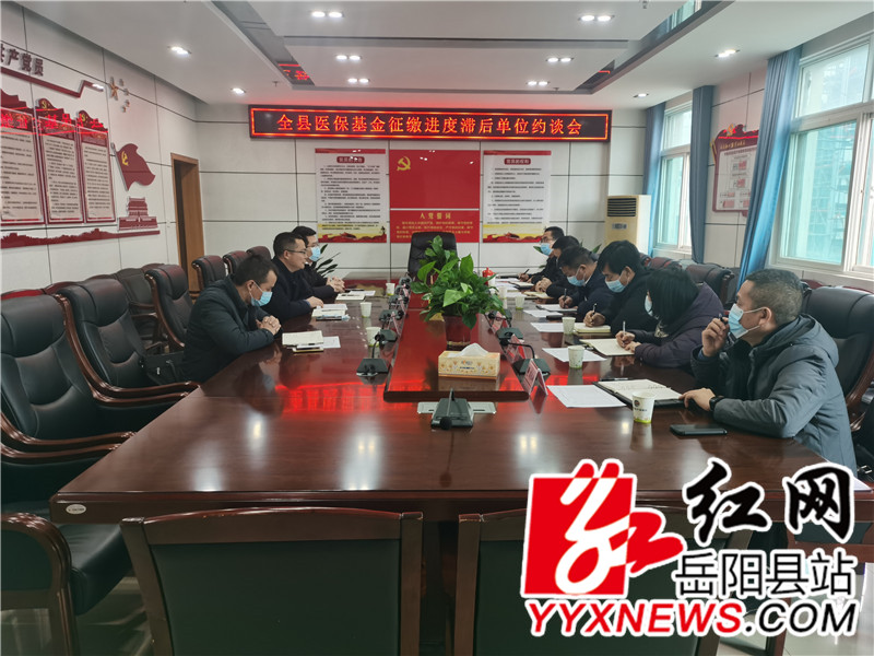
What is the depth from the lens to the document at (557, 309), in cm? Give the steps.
Edge pixels: (536, 306), (573, 309)
Actual span across the view ≈ 26.6 cm
Apparent span = sqrt((573 - 536)^2 + (309 - 306)^2) = 37 px
Focal length ≈ 680 px
Distance = focal length * actual span / apparent span = 680 * 26.6 / 37 = 488.9 cm
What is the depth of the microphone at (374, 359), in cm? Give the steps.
Edge pixels: (377, 333), (377, 376)
Actual span across the view ≈ 18.4 cm
Apparent span = 376 - 333 = 43 px
Distance = focal length * actual span / apparent span = 680 * 18.4 / 43 = 291.0 cm
